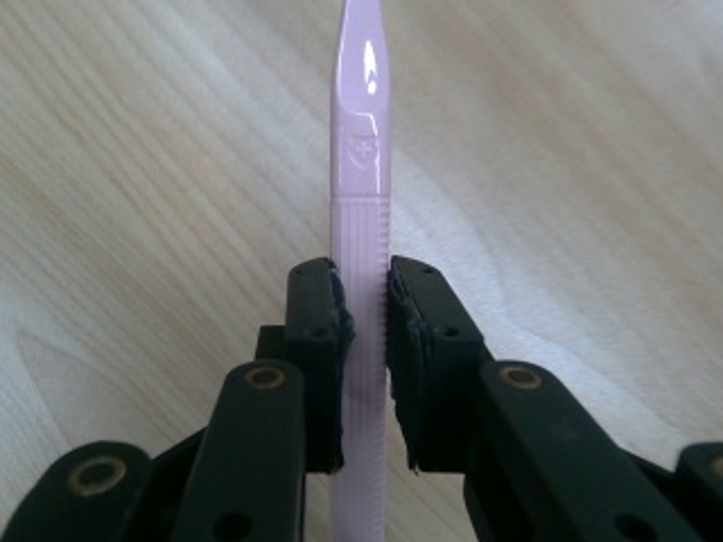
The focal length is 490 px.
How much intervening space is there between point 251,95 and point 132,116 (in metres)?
0.042

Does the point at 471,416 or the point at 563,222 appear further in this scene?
the point at 563,222

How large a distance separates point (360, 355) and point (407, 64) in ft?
0.376

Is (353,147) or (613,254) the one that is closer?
(353,147)

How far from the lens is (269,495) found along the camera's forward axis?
50 millimetres

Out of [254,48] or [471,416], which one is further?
[254,48]

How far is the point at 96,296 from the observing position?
0.154 meters

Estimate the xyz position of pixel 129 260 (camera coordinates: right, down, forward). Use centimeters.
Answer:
(-7.7, -0.3, 15.6)

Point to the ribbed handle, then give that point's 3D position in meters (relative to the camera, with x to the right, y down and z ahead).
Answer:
[360, 272], at (0.000, 0.000, 0.094)

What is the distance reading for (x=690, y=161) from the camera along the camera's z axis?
0.173 metres

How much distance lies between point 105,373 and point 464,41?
16.4 centimetres

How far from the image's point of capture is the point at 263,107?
16.4 centimetres

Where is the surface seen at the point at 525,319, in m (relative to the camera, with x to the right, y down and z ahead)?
(0.052, 0.016, 0.163)

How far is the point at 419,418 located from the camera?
79mm

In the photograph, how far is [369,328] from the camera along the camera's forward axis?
9.7cm

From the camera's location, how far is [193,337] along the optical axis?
15.5cm

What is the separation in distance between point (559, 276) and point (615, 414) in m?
0.047

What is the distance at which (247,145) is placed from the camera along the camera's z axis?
16.3 centimetres
